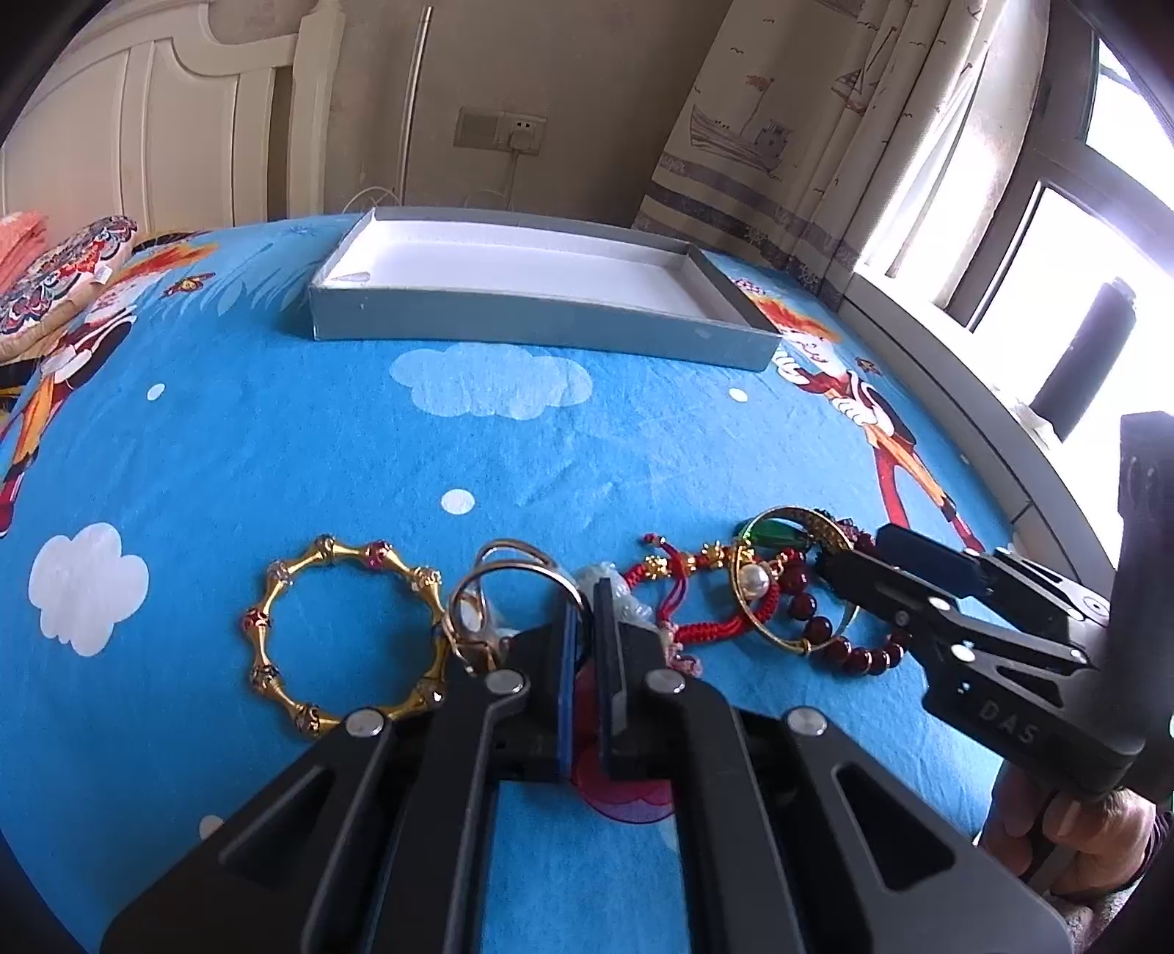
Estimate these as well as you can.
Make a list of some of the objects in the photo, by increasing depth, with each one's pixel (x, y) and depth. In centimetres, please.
- dark red bead bracelet: [838, 652], 14.8 cm
- red braided bracelet: [678, 565], 16.1 cm
- gray box tray: [405, 273], 27.0 cm
- white wall socket: [476, 128], 66.3 cm

